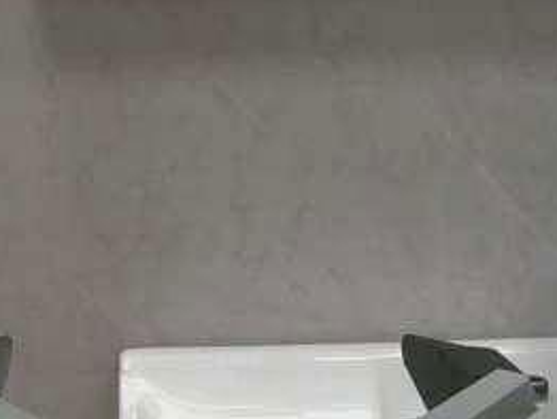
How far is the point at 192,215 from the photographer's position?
2.290 ft

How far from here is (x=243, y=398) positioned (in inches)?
27.80

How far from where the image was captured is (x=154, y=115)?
26.49 inches

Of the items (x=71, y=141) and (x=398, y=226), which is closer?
(x=71, y=141)

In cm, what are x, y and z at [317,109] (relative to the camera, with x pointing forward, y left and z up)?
(69.1, -3.1, 8.2)

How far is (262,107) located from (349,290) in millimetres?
175

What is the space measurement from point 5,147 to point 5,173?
0.070 feet

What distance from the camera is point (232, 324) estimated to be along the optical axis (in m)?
0.73

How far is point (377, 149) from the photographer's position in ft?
2.32

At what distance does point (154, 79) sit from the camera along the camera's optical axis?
0.67 metres

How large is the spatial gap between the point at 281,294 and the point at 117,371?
156mm

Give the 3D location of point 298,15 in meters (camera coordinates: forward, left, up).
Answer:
(0.670, -0.015, 0.155)

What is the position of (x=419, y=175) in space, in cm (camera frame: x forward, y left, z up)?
(71.8, -11.5, 2.9)

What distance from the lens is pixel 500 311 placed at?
75.9cm

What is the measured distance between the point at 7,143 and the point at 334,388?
33.8cm

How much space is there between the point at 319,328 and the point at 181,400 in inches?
5.28

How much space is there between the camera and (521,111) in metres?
0.72

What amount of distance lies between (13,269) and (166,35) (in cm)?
23.4

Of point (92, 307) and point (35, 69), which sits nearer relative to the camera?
point (35, 69)

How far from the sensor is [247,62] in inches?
26.51

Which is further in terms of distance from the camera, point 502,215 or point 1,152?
point 502,215
